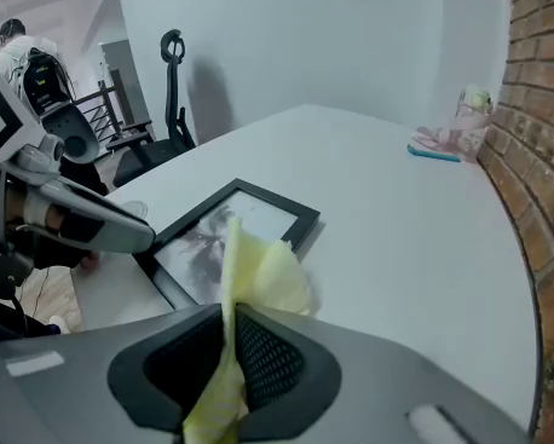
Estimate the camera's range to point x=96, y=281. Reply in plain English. Measured from the camera, point x=96, y=281 is 11.8 centimetres away.
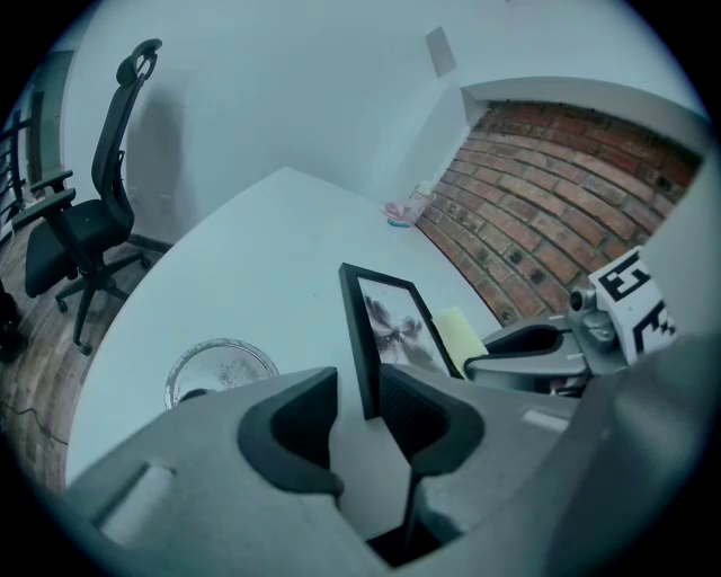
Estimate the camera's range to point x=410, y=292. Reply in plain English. Measured from the camera, point x=410, y=292 is 22.2 centimetres away.
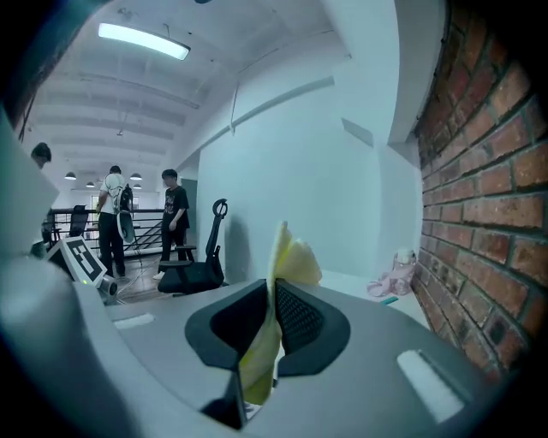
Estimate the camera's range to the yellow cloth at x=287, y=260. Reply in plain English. Measured from the camera, the yellow cloth at x=287, y=260 is 11.3 centimetres away.
